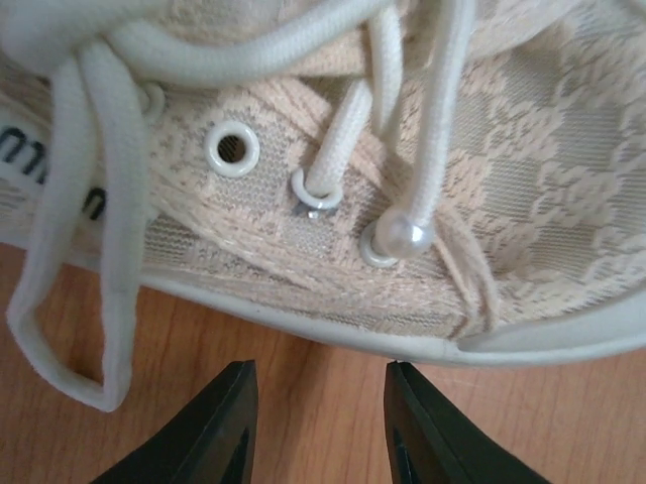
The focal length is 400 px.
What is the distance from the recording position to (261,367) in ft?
0.382

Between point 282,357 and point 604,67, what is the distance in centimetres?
10.3

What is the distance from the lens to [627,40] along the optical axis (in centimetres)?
7.3

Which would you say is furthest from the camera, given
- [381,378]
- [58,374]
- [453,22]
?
[381,378]

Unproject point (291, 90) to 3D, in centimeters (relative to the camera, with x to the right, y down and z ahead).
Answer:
(-0.5, -2.7, 7.0)

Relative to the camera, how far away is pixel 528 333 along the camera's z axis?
0.080m

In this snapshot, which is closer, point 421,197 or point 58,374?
point 421,197

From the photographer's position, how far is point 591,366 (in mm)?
131

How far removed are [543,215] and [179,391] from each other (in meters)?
0.105

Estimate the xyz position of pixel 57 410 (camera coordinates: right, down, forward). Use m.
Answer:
(-0.074, 0.047, 0.110)

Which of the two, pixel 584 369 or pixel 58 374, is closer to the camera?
pixel 58 374

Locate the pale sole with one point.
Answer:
(333, 338)

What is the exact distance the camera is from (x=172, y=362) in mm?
113

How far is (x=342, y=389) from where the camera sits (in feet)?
0.394

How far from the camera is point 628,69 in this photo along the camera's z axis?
73 mm

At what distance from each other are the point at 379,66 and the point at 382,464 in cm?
11.5

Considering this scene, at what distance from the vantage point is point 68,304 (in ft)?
0.356
